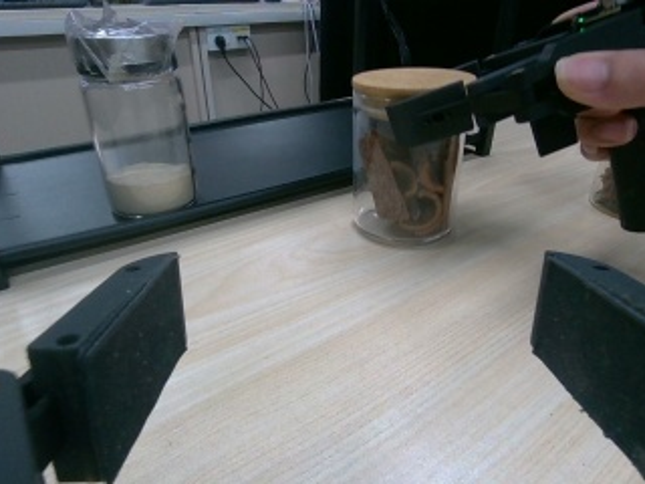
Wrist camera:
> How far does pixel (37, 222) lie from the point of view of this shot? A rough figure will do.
about 28 centimetres
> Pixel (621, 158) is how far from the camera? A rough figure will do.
about 21 centimetres
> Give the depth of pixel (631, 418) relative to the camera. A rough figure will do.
about 7 centimetres
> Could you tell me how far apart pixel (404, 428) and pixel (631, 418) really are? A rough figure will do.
about 10 centimetres
